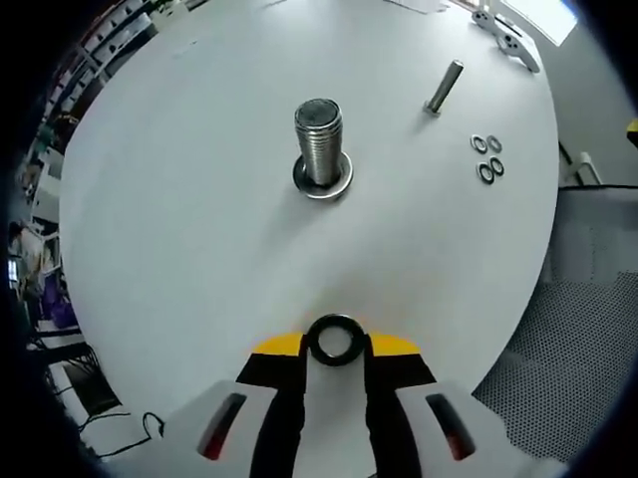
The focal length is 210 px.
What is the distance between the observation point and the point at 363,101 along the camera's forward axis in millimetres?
148

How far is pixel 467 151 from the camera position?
0.463ft

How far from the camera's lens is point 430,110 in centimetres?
14.5

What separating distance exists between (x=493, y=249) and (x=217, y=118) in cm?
26.2

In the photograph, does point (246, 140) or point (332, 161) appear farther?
point (246, 140)

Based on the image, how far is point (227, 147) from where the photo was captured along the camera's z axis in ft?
0.47

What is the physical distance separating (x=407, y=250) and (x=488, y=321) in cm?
9.5

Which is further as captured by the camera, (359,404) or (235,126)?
(235,126)

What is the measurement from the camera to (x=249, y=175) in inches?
5.51

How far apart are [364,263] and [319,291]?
3.3 centimetres

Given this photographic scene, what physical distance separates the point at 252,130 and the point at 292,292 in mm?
129

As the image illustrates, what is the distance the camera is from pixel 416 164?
139 mm

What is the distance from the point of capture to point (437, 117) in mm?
146

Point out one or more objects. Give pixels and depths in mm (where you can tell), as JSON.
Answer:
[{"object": "thick threaded stud", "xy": [319, 144], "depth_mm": 80}, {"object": "thinner bolt", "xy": [443, 88], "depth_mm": 113}, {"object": "dark ring washer", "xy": [335, 340]}, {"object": "white table", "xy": [180, 198], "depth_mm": 139}]

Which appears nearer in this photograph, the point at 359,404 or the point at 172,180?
the point at 359,404

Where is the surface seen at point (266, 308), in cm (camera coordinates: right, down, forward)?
(-4.2, 4.3, 12.8)

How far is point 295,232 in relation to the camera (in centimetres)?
13.4

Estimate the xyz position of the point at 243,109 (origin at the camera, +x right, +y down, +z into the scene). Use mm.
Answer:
(-78, -119, 149)
